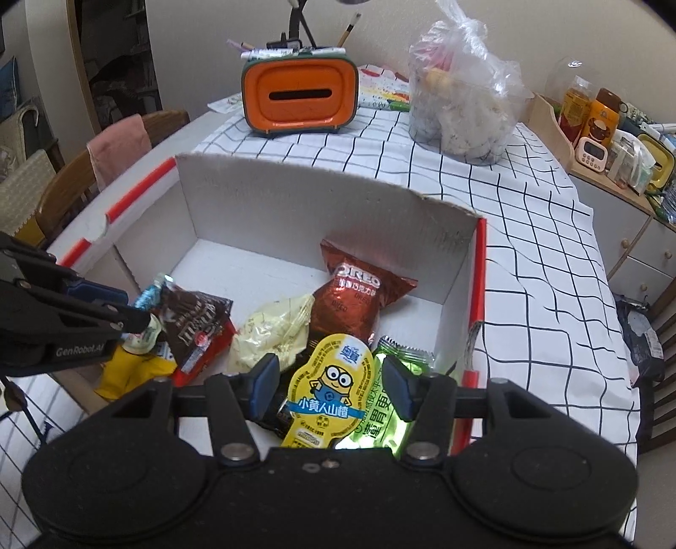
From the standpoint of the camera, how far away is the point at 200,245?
32.4 centimetres

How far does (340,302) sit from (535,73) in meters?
0.841

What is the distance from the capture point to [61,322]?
3.61 inches

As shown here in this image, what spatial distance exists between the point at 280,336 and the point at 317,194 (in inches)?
4.56

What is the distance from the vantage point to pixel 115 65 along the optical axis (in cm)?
206.0

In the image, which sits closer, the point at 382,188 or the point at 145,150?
the point at 382,188

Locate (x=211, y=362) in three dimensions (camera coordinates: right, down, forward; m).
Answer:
(-0.095, 0.059, 0.231)

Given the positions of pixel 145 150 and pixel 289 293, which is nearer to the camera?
pixel 289 293

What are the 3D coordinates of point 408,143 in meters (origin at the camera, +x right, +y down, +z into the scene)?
(0.133, -0.247, 0.491)

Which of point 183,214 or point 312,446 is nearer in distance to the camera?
point 312,446

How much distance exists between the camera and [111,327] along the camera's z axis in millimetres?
123

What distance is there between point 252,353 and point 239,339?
0.48 inches

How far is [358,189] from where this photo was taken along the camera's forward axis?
227mm

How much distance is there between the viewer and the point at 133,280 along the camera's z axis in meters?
0.248

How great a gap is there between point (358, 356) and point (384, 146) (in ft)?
1.216

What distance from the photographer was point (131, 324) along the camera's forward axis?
0.154 m

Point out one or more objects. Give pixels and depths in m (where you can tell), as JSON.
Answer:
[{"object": "cream bag", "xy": [275, 333], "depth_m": 0.199}, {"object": "yellow cartoon pack", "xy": [330, 388], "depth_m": 0.193}, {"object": "red-brown Oreo bag", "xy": [359, 291], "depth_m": 0.227}, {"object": "green pack", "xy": [402, 350]}]

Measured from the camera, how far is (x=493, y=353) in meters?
0.247
